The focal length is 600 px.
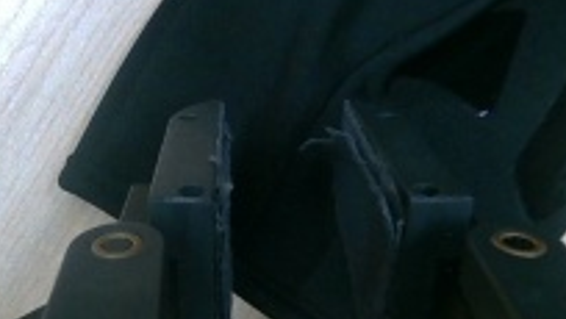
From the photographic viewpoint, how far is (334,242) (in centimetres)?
11.1

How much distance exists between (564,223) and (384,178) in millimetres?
58

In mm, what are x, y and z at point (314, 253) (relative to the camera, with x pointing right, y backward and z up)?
(6, -111, -17)

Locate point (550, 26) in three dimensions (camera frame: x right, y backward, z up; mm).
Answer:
(54, -125, 27)

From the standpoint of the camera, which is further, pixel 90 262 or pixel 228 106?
pixel 228 106

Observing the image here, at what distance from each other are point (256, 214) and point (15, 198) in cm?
5.5

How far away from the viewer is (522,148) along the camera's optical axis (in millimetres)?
111

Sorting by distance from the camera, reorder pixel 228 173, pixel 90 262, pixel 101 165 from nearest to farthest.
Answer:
pixel 90 262 < pixel 228 173 < pixel 101 165

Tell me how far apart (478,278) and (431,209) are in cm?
1.0

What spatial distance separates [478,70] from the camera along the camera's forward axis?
0.11 m

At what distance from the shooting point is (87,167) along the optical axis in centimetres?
12.4

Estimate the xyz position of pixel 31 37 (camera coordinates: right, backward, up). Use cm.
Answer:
(-5.5, -12.9, 2.7)

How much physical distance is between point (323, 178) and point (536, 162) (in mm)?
39

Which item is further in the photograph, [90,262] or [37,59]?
[37,59]

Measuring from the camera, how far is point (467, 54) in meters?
0.11

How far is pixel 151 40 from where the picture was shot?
0.12 meters

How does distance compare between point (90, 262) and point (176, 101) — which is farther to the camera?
point (176, 101)

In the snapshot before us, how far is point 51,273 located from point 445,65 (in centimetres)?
9.2

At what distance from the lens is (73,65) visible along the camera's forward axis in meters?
0.13

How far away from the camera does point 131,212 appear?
8.5cm

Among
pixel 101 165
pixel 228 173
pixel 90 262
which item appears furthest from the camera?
pixel 101 165

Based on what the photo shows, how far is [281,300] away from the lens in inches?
4.29
